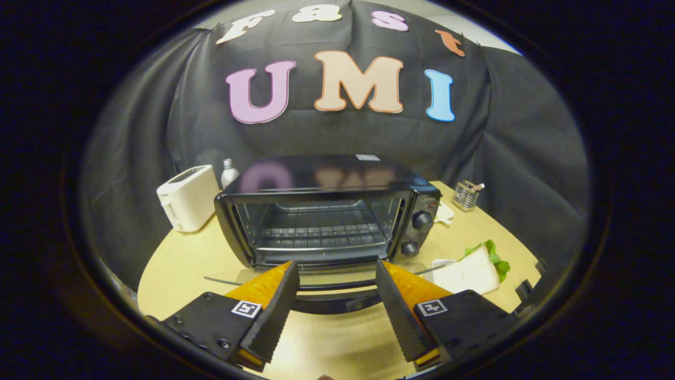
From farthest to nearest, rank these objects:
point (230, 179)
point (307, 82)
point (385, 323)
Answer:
1. point (307, 82)
2. point (230, 179)
3. point (385, 323)

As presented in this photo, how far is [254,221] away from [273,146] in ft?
1.536

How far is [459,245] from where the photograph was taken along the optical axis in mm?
346

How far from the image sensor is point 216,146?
578mm

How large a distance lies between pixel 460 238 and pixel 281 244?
0.433 metres

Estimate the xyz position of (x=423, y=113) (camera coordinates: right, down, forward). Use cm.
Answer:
(35.3, -41.5, 60.4)

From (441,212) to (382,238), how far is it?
298mm

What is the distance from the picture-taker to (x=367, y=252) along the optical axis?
0.294 meters

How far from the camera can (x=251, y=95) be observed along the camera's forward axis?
495mm

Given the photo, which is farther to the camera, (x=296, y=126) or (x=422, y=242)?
(x=296, y=126)

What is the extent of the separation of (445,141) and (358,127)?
0.433m

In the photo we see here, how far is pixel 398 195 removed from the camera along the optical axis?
8.57 inches

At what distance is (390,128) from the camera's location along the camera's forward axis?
0.632 meters

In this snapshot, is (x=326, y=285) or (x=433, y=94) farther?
(x=433, y=94)

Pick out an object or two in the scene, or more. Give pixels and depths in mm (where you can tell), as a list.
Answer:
- bench (179, 269)
- bottle (228, 173): 406 mm
- wire cup (466, 196)
- toaster oven (327, 211): 409 mm
- white toaster (188, 198)
- sandwich (474, 272)

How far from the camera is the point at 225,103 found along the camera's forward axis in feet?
1.600

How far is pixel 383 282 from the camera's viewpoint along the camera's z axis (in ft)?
0.371

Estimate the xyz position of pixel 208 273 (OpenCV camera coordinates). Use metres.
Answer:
(-0.268, 0.176, 0.236)
